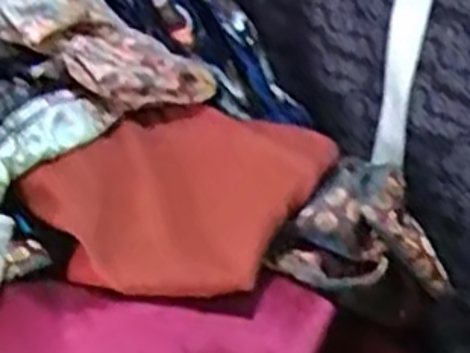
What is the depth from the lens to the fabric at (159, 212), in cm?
71.5
